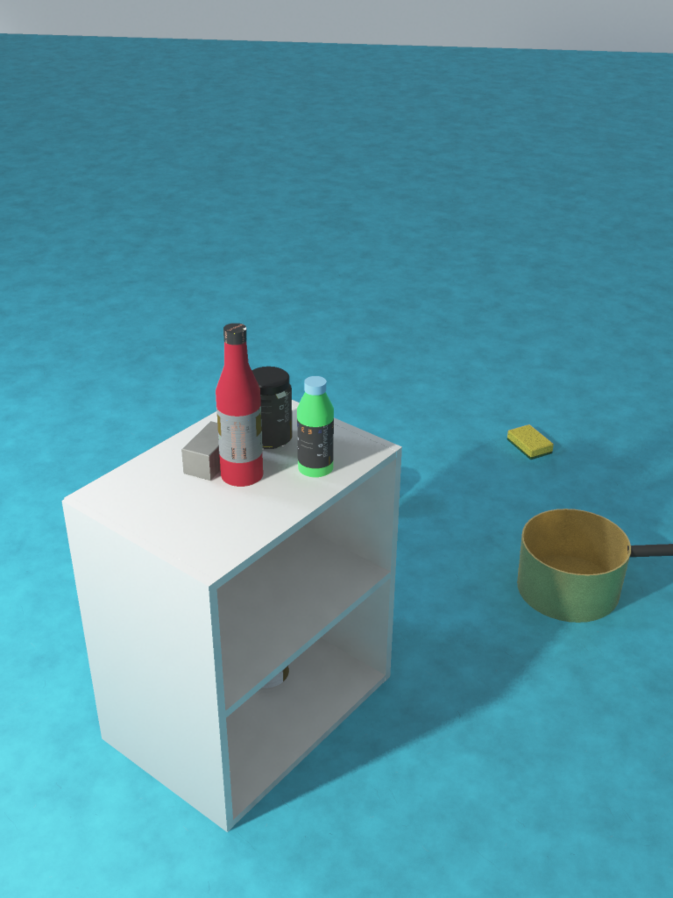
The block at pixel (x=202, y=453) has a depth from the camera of 4.7 ft.
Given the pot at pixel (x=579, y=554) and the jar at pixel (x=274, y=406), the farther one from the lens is the pot.
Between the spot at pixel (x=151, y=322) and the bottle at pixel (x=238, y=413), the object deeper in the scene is the spot at pixel (x=151, y=322).
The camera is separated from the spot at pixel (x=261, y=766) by 5.3 ft.
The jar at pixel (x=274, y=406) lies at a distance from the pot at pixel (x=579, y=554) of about 2.8 ft.
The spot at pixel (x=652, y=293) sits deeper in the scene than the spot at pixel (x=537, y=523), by 3.7 ft.
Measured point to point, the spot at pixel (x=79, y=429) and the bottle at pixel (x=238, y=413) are 3.9 ft apart.
